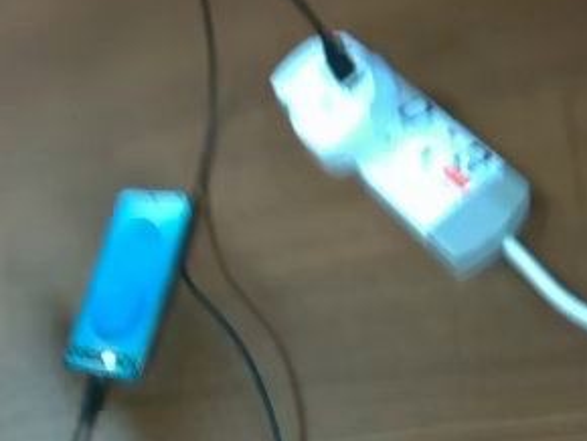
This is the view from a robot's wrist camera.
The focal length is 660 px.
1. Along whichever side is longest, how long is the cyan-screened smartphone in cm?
14.7 cm
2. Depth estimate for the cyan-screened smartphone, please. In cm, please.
48.9 cm
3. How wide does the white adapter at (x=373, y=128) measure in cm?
7.1 cm
